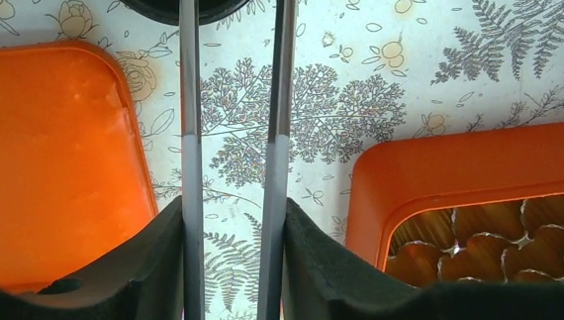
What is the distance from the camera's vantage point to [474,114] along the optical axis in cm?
27.2

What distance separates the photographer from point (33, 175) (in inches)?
9.53

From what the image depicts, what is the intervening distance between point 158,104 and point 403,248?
0.567 feet

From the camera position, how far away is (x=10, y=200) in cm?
25.0

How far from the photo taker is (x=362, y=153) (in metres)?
0.277

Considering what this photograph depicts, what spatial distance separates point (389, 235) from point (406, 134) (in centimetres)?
6.9

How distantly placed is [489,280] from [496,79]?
13.7 centimetres

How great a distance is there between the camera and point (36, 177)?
24.3 centimetres

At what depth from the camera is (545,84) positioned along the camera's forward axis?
267 millimetres

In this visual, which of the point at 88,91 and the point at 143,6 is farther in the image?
the point at 88,91

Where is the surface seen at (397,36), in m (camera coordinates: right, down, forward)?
(0.061, -0.066, 0.233)

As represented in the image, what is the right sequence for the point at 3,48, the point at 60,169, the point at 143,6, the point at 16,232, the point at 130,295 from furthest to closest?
the point at 16,232 > the point at 60,169 > the point at 3,48 > the point at 143,6 > the point at 130,295

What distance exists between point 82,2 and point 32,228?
0.157 meters

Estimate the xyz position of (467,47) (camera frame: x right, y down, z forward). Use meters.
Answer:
(0.102, -0.063, 0.244)

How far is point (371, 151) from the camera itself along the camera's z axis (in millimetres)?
273

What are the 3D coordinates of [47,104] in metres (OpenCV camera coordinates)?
(-0.126, -0.030, 0.217)

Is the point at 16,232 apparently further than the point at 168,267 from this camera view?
Yes

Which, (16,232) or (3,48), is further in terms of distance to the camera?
(16,232)

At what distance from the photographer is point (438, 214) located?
0.877ft

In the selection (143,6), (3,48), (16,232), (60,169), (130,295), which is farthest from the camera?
(16,232)

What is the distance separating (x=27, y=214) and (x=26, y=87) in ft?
0.304

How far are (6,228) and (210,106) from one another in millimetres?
161

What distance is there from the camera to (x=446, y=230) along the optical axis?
10.57 inches
